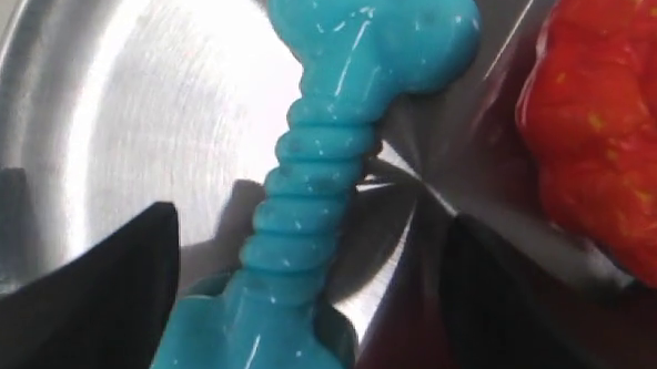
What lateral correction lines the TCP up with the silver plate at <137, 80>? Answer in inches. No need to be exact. Looks like 2 in to the left.
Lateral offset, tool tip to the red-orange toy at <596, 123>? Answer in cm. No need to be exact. Approximately 6 cm to the right.
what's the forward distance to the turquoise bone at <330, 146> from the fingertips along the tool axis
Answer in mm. About 30 mm.
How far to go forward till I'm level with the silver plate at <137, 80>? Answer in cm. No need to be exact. Something like 6 cm.
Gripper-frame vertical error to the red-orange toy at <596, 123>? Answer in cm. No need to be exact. Shift 3 cm up.
